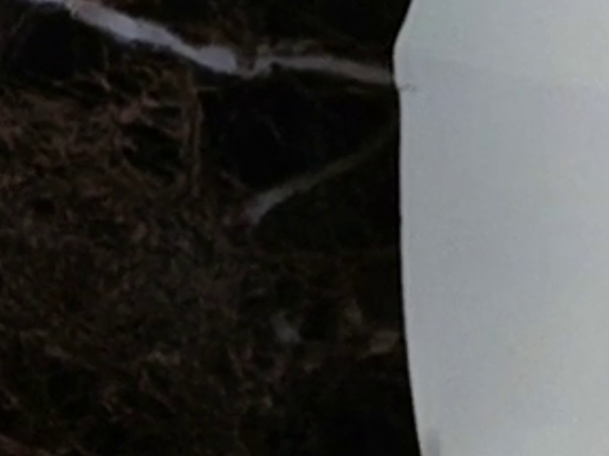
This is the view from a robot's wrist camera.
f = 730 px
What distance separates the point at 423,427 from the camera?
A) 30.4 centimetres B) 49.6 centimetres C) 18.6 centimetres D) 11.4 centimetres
D) 11.4 centimetres
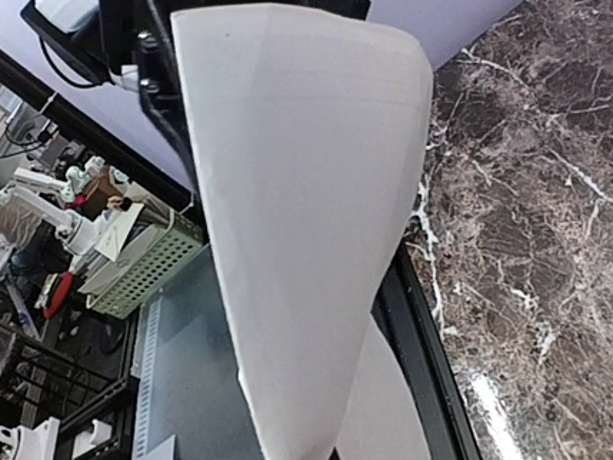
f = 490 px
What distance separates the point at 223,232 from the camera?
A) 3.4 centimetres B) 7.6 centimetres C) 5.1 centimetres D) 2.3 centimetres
B) 7.6 centimetres
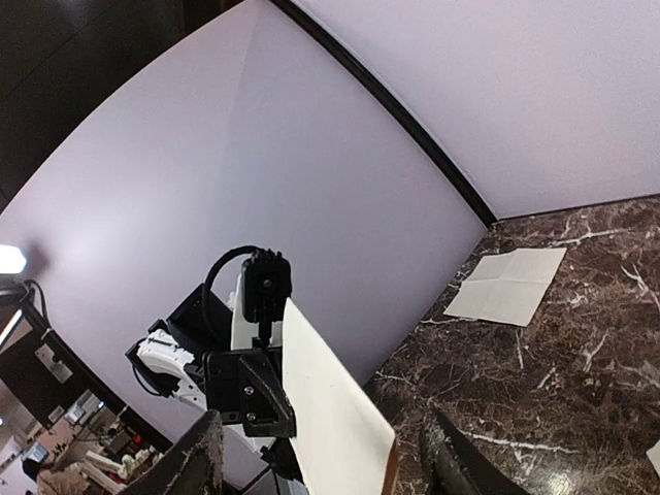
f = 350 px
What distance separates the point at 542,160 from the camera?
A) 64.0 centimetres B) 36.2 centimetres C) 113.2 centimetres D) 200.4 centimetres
A) 64.0 centimetres
